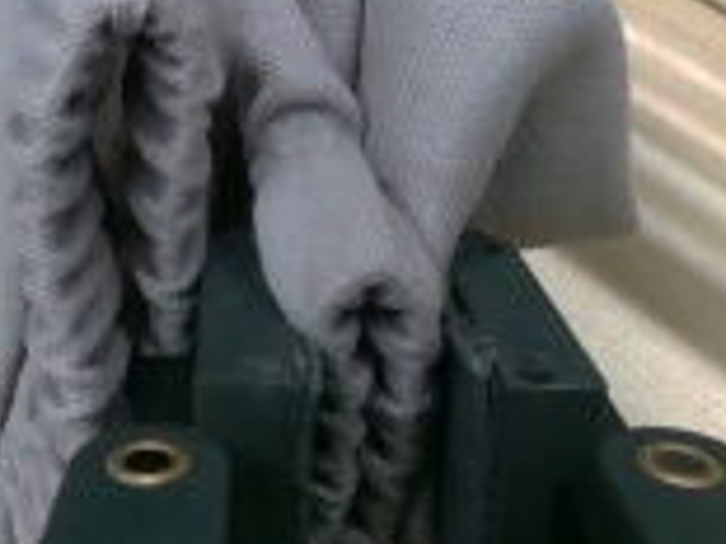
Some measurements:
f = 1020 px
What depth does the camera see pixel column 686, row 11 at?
17.7 centimetres
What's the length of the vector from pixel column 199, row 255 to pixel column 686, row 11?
11.8 centimetres
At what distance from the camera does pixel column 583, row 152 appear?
10.7 centimetres
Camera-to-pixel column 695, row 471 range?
7.5 centimetres
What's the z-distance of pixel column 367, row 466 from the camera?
8.8 centimetres
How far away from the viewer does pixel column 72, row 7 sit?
8.0 centimetres
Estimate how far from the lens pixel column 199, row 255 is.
9.2 centimetres
